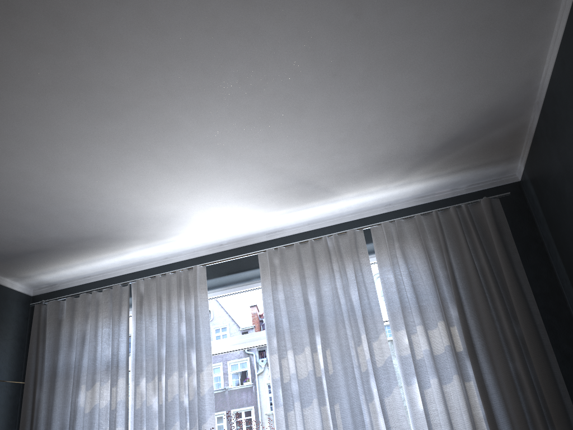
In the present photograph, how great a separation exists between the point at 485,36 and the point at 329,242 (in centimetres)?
182

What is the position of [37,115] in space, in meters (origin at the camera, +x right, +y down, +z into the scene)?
(-1.27, -0.55, 2.54)

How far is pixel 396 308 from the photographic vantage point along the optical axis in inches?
135

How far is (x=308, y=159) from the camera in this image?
10.5ft

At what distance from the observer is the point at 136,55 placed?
2.27m

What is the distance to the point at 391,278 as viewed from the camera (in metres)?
3.53

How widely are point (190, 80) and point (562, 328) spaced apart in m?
2.79

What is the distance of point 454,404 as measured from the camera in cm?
306

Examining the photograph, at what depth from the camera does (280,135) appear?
2951 mm

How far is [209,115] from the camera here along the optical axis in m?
2.71

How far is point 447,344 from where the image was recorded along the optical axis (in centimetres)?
325

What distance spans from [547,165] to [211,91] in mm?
2098

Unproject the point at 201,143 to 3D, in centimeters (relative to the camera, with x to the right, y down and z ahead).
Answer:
(-50, -47, 292)

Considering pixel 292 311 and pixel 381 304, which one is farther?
pixel 381 304

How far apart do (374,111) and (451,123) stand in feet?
1.81

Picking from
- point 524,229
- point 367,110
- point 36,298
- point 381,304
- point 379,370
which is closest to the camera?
point 367,110

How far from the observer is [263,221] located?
3.92 m

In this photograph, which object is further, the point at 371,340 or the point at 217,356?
the point at 217,356

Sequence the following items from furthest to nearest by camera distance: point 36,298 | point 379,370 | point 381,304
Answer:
point 36,298 > point 381,304 > point 379,370

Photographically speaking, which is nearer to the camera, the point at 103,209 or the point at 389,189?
the point at 103,209

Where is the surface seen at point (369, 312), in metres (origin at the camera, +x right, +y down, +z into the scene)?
(0.57, 0.62, 3.42)

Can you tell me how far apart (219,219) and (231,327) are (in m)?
0.95

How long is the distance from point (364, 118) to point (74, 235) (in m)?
2.32
